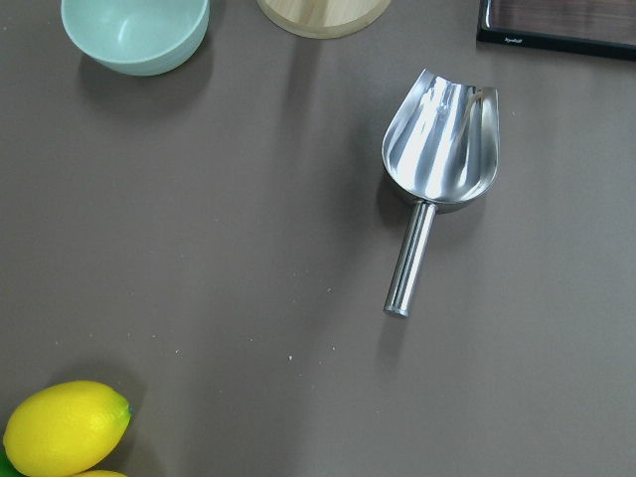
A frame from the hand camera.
- the metal scoop at (438,129) depth (from camera) (cm): 41
- 3D dist the metal scoop at (438,129) to the point at (574,215) (cm): 14
- estimated depth of the point at (234,287) (cm): 40
- depth of the point at (264,258) (cm): 41
